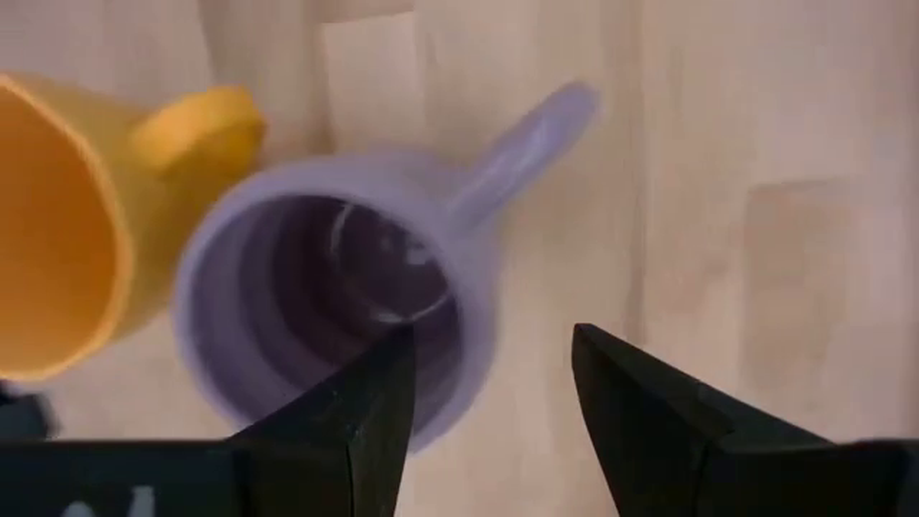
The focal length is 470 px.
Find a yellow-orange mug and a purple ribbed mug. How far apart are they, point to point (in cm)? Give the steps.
Yellow-orange mug: at (117, 171), depth ≈ 12.0 cm
Purple ribbed mug: at (339, 252), depth ≈ 21.7 cm
Offset across the image ≈ 4.0 cm
Depth offset = 21.7 − 12.0 = 9.7 cm
Straight-line distance = √(offset across the image² + depth offset²) = √(4.0² + 9.7²) = 10.5 cm
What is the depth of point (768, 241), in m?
0.206
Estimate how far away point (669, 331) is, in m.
0.218
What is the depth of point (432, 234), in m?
0.107
